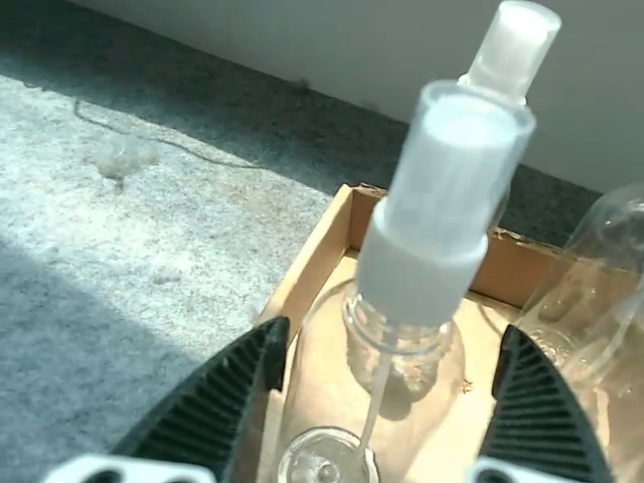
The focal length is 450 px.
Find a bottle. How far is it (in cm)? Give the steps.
Position in the image: (524, 27)
Edges: (485, 37), (541, 61)
Size in the image = sqrt((541 - 485)^2 + (61 - 37)^2) = 61 px
True size ≈ 1.7 cm
Distance from the camera = focal length * true size / size in the image = 450 * 1.7 / 61 = 12.5 cm
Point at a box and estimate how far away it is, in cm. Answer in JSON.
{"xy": [515, 266], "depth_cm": 22.3}
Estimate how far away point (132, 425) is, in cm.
17.2
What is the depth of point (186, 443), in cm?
8.2
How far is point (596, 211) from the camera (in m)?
0.170
